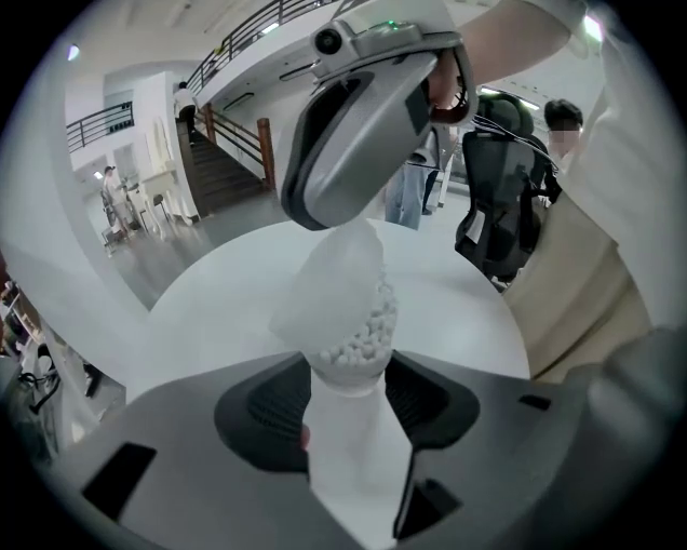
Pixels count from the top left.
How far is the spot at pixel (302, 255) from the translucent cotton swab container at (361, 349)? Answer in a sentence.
Taking depth into account, the spot at pixel (302, 255) and the translucent cotton swab container at (361, 349) are 224 millimetres apart.
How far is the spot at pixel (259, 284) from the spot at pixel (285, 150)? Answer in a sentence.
Taking depth into account, the spot at pixel (259, 284) and the spot at pixel (285, 150) are 189 millimetres apart.
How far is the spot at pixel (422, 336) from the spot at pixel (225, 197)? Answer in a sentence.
Taking depth into account, the spot at pixel (422, 336) and the spot at pixel (225, 197) are 3084 millimetres apart.
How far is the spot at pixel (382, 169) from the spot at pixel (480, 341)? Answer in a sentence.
Taking depth into account, the spot at pixel (382, 169) and the spot at pixel (480, 341) are 204 millimetres apart.
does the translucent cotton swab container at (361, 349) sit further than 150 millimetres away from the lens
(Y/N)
N
